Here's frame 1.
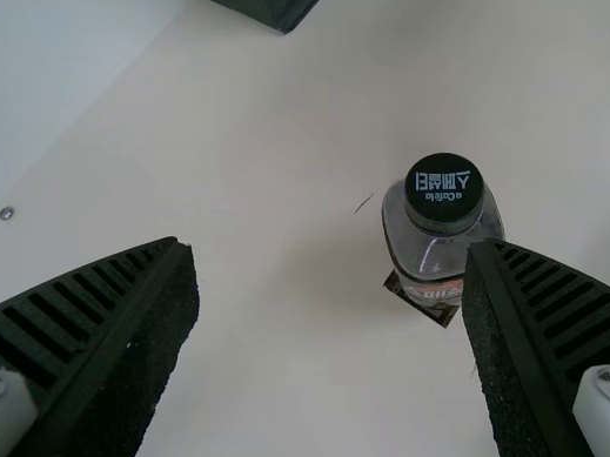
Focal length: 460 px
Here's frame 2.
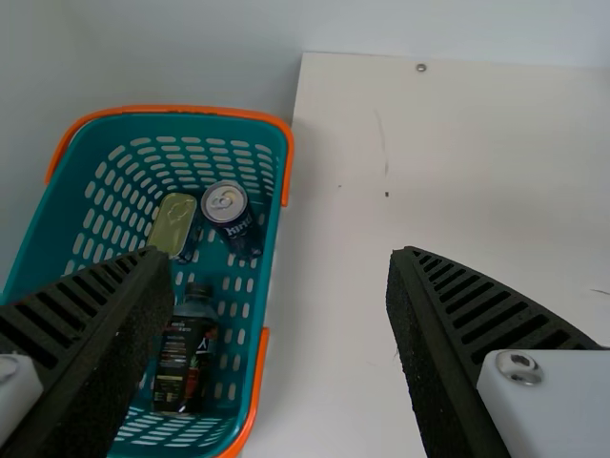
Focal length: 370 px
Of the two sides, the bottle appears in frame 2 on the left.
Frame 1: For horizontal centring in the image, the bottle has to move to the left.
